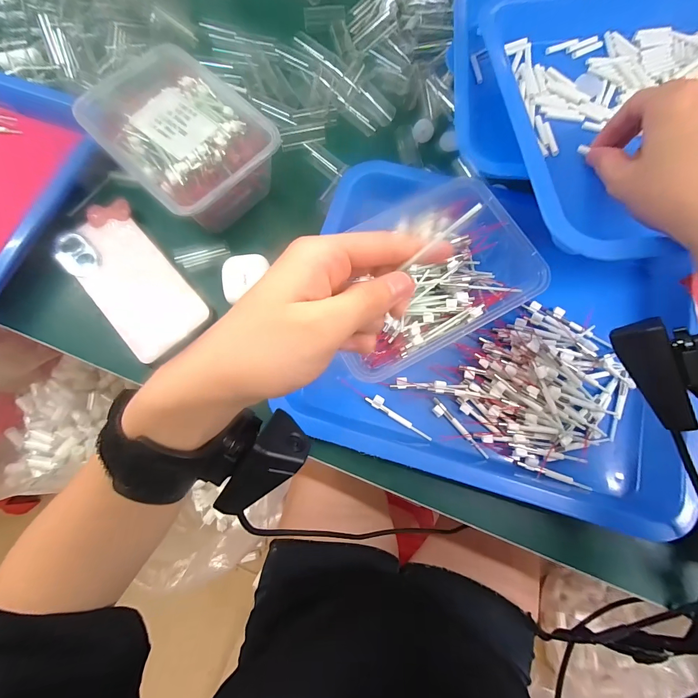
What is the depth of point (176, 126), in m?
0.30
